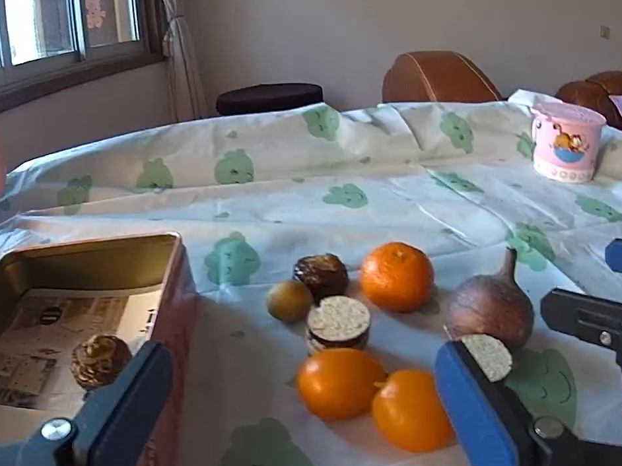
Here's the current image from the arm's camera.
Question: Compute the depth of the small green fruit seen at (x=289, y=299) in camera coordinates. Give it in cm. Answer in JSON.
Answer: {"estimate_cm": 23.3}

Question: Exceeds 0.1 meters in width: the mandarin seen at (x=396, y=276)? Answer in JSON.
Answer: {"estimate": false}

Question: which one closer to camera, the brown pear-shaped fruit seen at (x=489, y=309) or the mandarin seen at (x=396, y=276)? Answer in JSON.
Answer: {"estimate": "brown pear-shaped fruit"}

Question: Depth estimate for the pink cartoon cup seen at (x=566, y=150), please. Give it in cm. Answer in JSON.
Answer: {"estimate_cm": 39.9}

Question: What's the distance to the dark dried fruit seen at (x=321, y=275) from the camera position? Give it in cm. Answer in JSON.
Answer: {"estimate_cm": 25.2}

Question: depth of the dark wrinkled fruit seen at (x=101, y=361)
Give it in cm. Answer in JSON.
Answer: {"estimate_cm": 18.5}

